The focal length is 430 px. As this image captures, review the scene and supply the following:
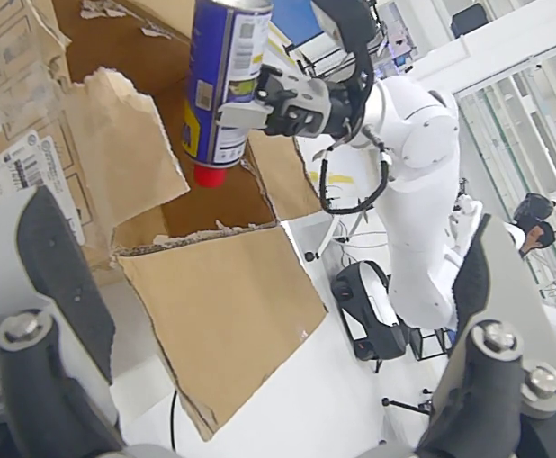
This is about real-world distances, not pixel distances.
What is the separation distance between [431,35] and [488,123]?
164.6 cm

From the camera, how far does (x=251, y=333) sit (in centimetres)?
34.4

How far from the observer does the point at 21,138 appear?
0.903 ft

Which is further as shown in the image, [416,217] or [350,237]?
[350,237]

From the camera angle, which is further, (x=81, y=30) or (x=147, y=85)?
(x=147, y=85)

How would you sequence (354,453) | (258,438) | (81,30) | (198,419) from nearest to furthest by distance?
(198,419)
(81,30)
(258,438)
(354,453)

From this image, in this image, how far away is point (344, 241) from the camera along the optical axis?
12.089 ft

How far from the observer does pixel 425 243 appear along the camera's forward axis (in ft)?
1.880

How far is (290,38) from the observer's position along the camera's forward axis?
422.0 centimetres

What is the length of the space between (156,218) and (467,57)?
5.460 metres

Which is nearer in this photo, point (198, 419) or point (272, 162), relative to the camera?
point (198, 419)

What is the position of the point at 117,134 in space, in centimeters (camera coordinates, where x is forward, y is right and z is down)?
(18.4, -7.0, -4.2)

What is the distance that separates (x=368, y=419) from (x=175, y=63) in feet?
9.226

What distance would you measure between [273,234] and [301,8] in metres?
3.925

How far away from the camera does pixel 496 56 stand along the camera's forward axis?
4.857m

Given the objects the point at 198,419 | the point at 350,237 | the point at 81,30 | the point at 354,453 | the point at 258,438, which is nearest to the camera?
the point at 198,419

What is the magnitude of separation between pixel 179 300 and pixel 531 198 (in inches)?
118.79

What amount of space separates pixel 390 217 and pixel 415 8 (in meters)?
6.342

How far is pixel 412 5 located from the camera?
19.104 feet

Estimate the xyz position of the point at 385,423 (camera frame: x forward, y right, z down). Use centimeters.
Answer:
(307.0, 74.8, 135.3)

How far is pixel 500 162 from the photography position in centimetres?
639.8

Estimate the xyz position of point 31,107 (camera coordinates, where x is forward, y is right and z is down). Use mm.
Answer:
(271, -162, -80)

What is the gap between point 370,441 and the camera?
272.4 cm
